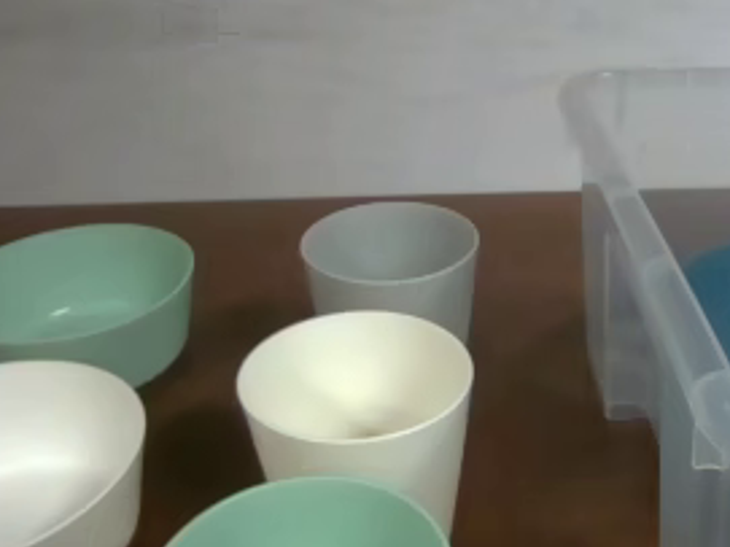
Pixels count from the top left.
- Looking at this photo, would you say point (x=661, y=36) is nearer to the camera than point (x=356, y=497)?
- no
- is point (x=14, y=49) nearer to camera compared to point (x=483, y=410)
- no
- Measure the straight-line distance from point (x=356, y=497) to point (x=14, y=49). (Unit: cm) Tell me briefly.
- Estimated: 47.4 cm.
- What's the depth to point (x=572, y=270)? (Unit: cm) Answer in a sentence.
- I'd estimate 51.9 cm.
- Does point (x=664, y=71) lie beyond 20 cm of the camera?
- yes
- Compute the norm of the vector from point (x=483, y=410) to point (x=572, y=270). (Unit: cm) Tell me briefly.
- Somewhere around 14.9 cm.
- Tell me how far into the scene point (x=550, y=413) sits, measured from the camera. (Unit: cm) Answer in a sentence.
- I'd estimate 39.9 cm.
